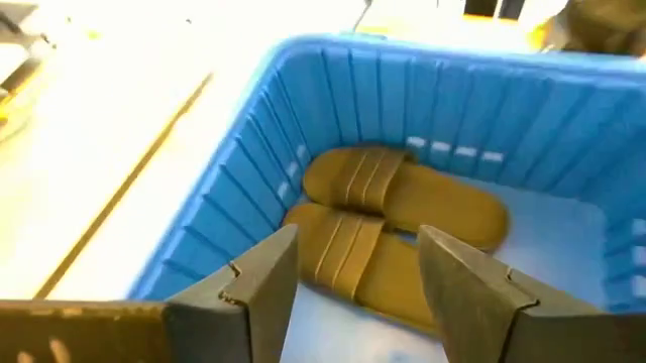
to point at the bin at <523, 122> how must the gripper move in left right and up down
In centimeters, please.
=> right by 18.2 cm; up by 0.4 cm
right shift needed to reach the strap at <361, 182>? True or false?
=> true
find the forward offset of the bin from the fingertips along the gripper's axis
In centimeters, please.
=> around 22.3 cm
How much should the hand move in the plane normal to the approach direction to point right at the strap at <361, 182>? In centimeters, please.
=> right by 3.2 cm; down by 7.5 cm
